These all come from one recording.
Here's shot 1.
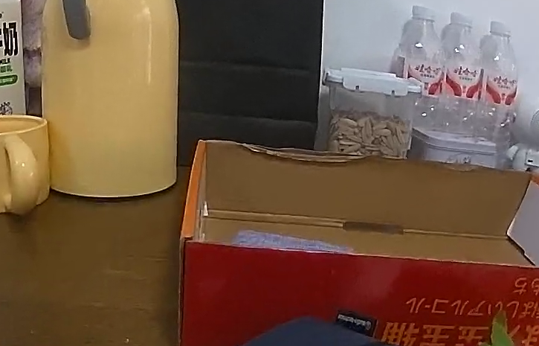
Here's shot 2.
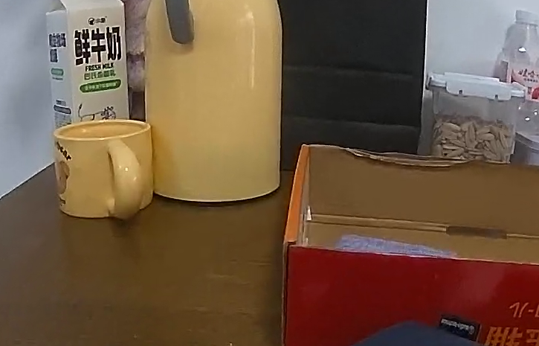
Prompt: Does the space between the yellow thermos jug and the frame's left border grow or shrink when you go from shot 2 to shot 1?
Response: shrink

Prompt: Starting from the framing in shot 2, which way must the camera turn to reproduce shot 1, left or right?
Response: right

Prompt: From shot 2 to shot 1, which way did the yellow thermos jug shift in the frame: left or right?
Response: left

